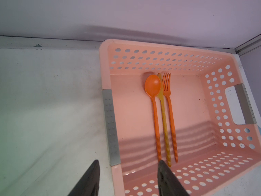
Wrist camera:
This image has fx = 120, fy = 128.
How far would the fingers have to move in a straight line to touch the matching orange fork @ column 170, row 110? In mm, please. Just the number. 186
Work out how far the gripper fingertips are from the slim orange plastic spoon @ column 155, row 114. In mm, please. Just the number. 157
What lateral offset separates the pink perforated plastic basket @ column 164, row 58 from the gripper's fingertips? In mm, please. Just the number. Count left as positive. -67
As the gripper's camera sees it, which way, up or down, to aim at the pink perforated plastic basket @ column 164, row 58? up
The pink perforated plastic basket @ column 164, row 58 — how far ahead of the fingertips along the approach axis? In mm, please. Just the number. 165
